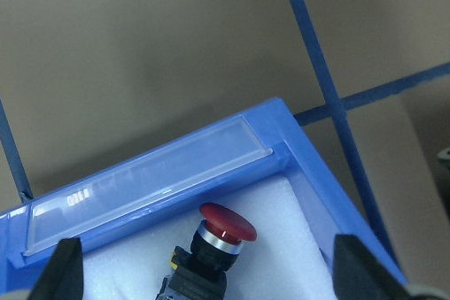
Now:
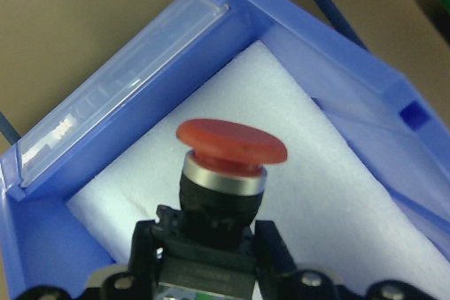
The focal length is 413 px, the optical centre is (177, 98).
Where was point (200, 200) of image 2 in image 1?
moved
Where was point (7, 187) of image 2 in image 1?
[8, 246]
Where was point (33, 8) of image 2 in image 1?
[82, 69]
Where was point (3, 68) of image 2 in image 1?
[35, 114]
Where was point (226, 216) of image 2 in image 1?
moved
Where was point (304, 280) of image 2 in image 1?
on the gripper
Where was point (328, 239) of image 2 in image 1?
out of view
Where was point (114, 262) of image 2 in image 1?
out of view
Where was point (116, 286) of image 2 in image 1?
on the gripper
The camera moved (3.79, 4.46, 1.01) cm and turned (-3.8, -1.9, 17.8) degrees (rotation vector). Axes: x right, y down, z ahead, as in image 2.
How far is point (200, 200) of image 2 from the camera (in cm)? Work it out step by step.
In image 1: it moved, so can't triangulate
Estimated depth: about 14.4 cm
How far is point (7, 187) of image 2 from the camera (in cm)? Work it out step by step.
In image 1: (8, 246)
Lens distortion: small
Corrected for the turn = (8, 246) rotated by (3.8, 1.9, -17.8) degrees = (75, 255)
Parallax in x = 75 - 7 = 68 px
Pixels from centre = 75 - 177 = -102 px
Depth = (focal length * move right - pixels from centre * move ahead) / parallax = (413 * 3.79 - (-102) * 1.01) / 68 = (1565.27 - (-103.02)) / 68 = 1668.29 / 68 = 24.5 cm
